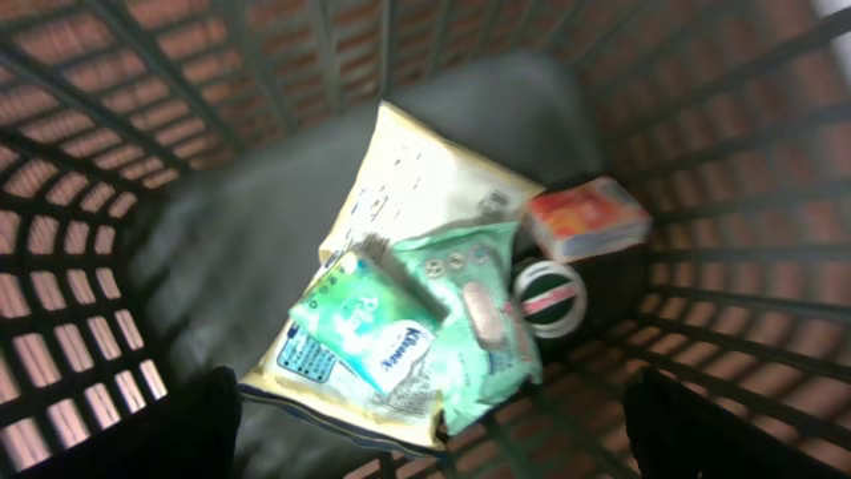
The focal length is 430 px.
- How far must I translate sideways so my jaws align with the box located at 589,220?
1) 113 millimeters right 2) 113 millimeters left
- 1) 113 millimeters right
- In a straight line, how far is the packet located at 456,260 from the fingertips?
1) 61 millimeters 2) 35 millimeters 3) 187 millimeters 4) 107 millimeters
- 3) 187 millimeters
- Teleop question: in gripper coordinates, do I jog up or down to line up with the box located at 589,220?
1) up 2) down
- 2) down
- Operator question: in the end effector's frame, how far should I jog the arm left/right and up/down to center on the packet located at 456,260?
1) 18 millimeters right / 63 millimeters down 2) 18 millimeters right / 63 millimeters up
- 1) 18 millimeters right / 63 millimeters down
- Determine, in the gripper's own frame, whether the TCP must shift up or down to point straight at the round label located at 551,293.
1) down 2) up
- 1) down
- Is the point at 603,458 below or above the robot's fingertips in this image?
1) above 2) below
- 2) below
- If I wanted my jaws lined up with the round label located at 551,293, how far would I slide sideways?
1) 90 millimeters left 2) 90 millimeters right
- 2) 90 millimeters right
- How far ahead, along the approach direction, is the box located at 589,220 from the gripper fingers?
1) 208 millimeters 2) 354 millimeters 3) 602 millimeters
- 1) 208 millimeters
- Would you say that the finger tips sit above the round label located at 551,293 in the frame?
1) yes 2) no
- 2) no
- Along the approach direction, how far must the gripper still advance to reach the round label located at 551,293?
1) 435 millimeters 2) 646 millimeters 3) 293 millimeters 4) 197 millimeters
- 4) 197 millimeters
